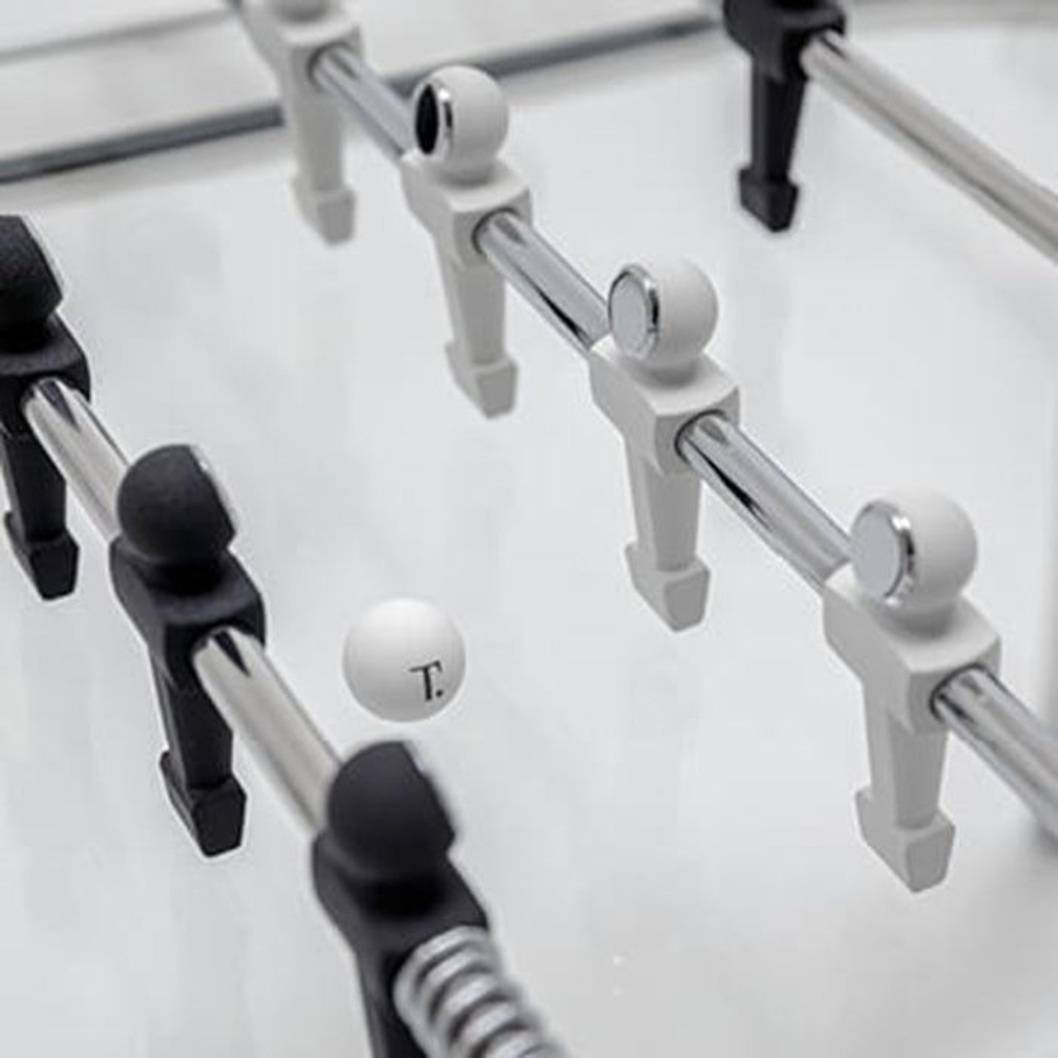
From the look of it, the white foosball player figure at (909, 665) is 1.06 metres from the camera.
In this photo, of pixel (488, 148) and the black foosball player figure at (177, 618), the one closer to the camera is the black foosball player figure at (177, 618).
The camera sees pixel (553, 898) at a depth of 1.18 metres.
The z-distance from the camera to pixel (363, 556) is 1.31 metres.
The z-distance from the camera to pixel (764, 742) is 1.23 metres.
